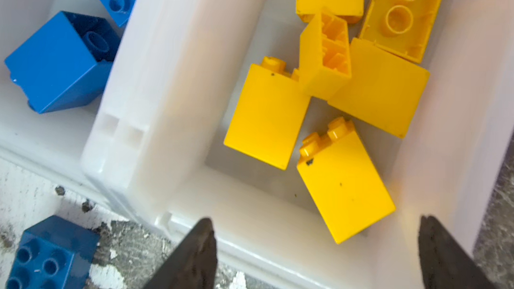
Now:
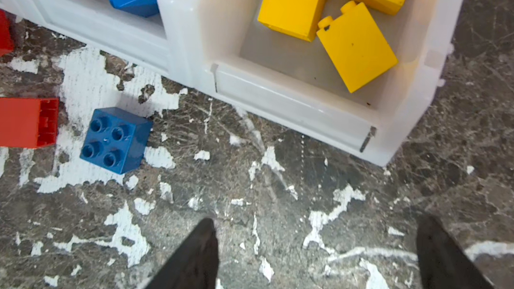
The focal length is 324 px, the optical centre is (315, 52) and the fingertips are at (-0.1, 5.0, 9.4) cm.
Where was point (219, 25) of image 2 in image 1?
[172, 158]
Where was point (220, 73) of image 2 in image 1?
[173, 223]
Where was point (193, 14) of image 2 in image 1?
[129, 188]
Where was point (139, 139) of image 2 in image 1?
[83, 255]
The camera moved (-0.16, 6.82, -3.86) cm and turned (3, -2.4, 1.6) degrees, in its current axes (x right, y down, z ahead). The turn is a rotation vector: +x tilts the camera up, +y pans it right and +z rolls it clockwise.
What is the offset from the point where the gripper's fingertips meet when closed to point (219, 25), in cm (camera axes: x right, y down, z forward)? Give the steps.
Match in image 1: (172, 158)
Lens distortion: small
Without the rotation = (172, 158) rotated by (-3, 2.4, -1.6) degrees = (189, 179)
Shift in y = 179 − 25 = 154 px
Pixels from centre = 179 − 52 = 127 px
Depth = (focal length × move down − pixels from centre × move ahead) / shift = (324 × 6.82 − 127 × (-3.86)) / 154 = (2209.68 − (-490.22)) / 154 = 2699.9 / 154 = 17.5 cm
Right of the camera ≈ -5.2 cm
Down from the camera ≈ -1.3 cm
From the fingertips = (right, down, depth) − fingertips = (-5.2, -1.3, 17.5) − (-0.1, 5.0, 9.4) = (-5.1, -6.3, 8.1) cm
Between the fingers? no
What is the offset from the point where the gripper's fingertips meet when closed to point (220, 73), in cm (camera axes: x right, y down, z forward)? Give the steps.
Match in image 1: (173, 223)
Lens distortion: small
Without the rotation = (173, 223) rotated by (-3, 2.4, -1.6) degrees = (190, 246)
Shift in y = 246 − 73 = 173 px
Pixels from centre = 246 − 52 = 194 px
Depth = (focal length × move down − pixels from centre × move ahead) / shift = (324 × 6.82 − 194 × (-3.86)) / 173 = (2209.68 − (-748.84)) / 173 = 2958.52 / 173 = 17.1 cm
Right of the camera = (x − centre x) × depth / focal length = (220 − 315) × 17.1 / 324 = -5.0 cm
Down from the camera = (y − centre y) × depth / focal length = (73 − 52) × 17.1 / 324 = 1.1 cm
From the fingertips = (right, down, depth) − fingertips = (-5.0, 1.1, 17.1) − (-0.1, 5.0, 9.4) = (-4.9, -3.9, 7.7) cm
Between the fingers? no
